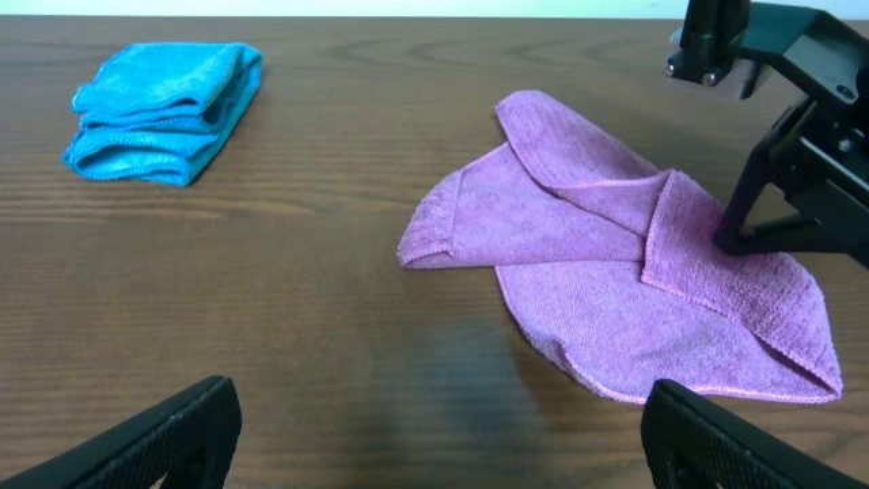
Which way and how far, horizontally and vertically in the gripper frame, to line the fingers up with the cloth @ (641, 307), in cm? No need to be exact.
Right 12 cm, then down 8 cm
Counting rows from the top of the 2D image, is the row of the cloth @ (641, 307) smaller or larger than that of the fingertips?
Smaller
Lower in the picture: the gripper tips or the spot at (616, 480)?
The spot at (616, 480)
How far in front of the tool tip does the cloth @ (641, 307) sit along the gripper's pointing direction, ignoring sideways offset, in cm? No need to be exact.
15 cm
